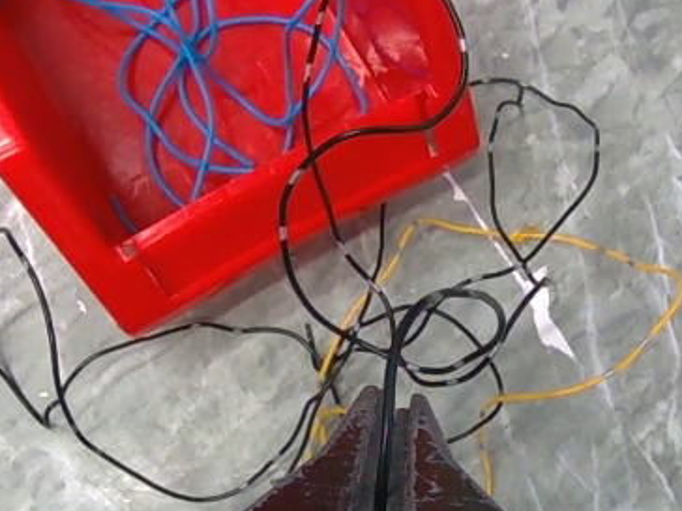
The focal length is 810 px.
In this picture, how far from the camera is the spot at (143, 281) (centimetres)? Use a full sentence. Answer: The range from the camera to the spot at (143, 281) is 22.7 centimeters.
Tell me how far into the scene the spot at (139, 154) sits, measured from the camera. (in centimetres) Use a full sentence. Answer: Along the camera's viewing axis, the spot at (139, 154) is 27.4 centimeters out.
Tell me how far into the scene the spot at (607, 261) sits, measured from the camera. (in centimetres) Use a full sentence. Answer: The spot at (607, 261) lies at roughly 27.4 centimeters from the camera.
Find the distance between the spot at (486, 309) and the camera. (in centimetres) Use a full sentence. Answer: Measured from the camera, the spot at (486, 309) is 26.9 centimeters away.
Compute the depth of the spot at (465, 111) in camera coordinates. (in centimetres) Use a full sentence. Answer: In this image, the depth of the spot at (465, 111) is roughly 24.1 centimeters.
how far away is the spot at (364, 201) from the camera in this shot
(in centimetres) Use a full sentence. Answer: The camera is separated from the spot at (364, 201) by 24.5 centimeters.
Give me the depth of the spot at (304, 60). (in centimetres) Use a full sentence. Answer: The camera sees the spot at (304, 60) at a depth of 28.3 centimeters.
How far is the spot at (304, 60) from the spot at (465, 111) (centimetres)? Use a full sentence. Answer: The straight-line distance between the spot at (304, 60) and the spot at (465, 111) is 6.8 centimeters.
